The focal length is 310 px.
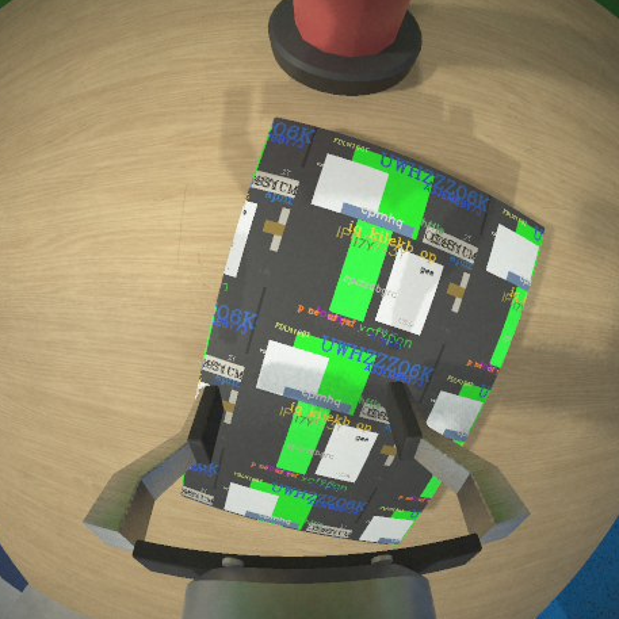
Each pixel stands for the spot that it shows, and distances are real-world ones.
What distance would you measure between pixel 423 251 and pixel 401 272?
14 mm

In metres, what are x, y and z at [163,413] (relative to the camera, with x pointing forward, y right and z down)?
(0.185, -0.097, 0.068)

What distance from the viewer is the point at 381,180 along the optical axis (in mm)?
131

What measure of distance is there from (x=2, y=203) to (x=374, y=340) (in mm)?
304

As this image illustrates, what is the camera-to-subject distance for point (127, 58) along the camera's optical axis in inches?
5.79

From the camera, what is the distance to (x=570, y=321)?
172 mm

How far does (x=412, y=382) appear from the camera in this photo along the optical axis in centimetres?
14.5

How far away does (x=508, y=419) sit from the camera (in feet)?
0.602

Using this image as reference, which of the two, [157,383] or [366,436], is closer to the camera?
[366,436]

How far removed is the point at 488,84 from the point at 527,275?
0.133m

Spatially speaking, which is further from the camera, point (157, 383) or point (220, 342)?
point (157, 383)

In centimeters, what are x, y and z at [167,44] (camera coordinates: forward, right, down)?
(14.6, -9.5, -18.4)

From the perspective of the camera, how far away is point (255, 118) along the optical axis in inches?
6.17

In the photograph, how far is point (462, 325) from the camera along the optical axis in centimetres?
14.0

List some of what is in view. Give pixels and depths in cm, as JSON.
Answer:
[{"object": "book", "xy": [351, 320], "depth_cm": 14.0}]

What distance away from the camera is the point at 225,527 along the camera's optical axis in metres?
0.201

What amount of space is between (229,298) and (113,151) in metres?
0.135
